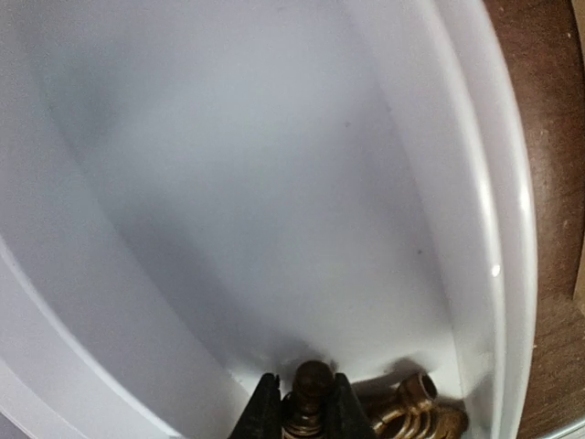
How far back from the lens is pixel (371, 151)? 61mm
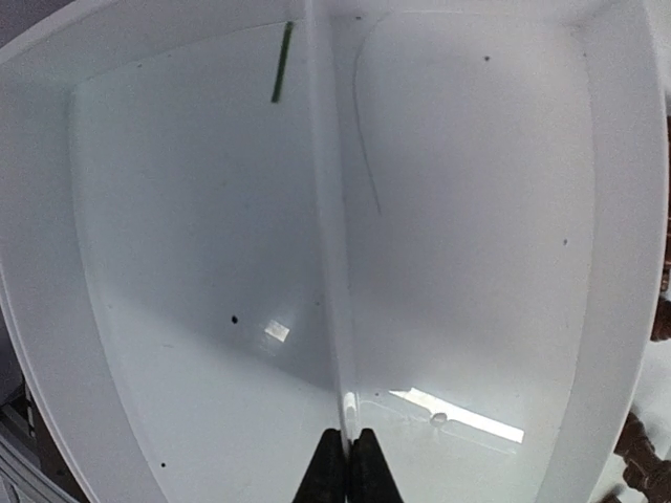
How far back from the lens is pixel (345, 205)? 96mm
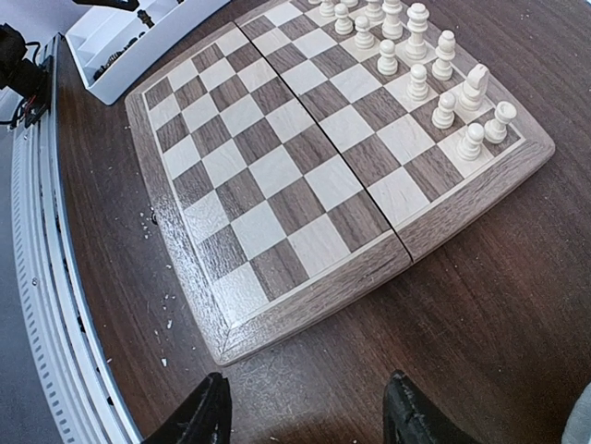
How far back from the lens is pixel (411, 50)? 209mm
